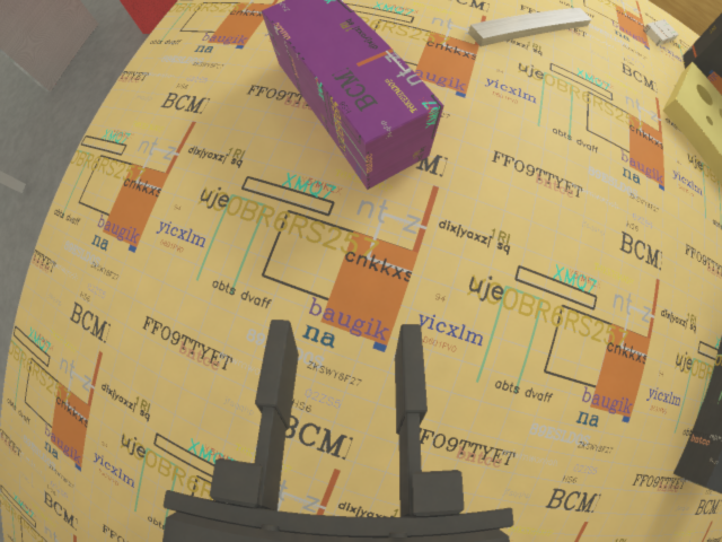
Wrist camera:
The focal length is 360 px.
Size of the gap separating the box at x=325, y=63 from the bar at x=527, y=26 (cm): 11.5
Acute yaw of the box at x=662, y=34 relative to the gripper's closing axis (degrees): 33
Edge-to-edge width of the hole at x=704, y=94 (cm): 2.9
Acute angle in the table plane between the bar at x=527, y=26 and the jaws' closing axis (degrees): 27
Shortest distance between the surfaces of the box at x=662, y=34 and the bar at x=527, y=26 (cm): 10.9
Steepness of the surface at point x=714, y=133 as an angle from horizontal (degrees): 1
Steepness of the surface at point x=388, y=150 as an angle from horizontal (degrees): 90
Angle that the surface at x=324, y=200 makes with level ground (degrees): 0
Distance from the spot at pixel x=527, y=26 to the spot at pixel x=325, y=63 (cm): 22.3
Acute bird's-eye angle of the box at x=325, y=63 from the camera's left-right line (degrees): 59
